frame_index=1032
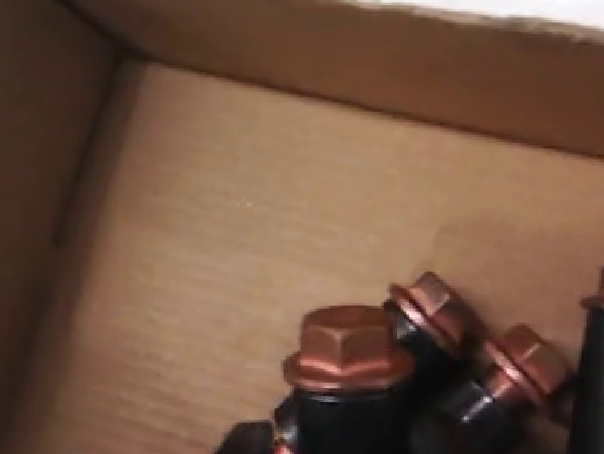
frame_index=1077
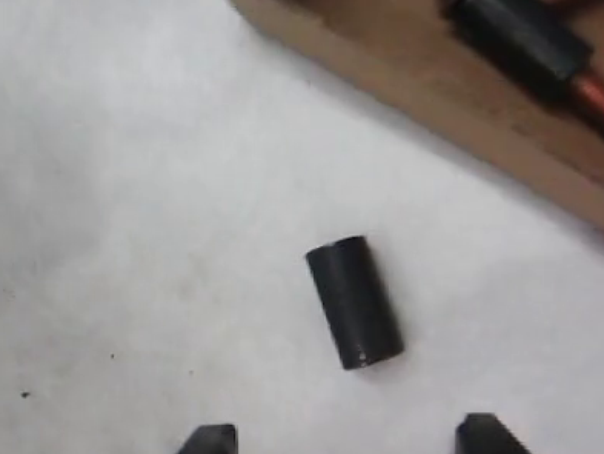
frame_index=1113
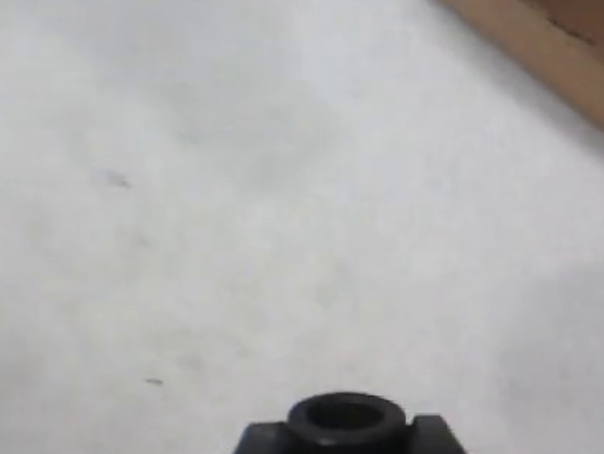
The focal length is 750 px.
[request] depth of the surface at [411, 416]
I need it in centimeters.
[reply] 20.2 cm
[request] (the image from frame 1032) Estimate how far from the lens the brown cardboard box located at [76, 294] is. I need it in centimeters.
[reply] 17.3 cm
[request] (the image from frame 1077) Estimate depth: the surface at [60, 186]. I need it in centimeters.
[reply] 21.9 cm
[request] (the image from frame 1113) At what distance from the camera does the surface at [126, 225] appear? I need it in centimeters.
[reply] 22.5 cm
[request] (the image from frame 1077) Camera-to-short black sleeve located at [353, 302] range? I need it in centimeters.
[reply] 19.9 cm
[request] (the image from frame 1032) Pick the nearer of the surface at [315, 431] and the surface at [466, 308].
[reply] the surface at [315, 431]
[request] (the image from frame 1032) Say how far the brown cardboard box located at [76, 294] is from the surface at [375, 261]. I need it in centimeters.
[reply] 6.8 cm
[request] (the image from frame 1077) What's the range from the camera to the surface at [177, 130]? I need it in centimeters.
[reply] 21.4 cm
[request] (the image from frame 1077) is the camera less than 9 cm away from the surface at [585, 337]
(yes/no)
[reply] no
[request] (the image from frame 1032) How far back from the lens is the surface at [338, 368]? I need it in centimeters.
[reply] 11.1 cm
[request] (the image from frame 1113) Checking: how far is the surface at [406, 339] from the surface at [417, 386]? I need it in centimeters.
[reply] 1.3 cm
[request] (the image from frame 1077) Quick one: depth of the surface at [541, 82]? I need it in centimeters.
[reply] 19.6 cm
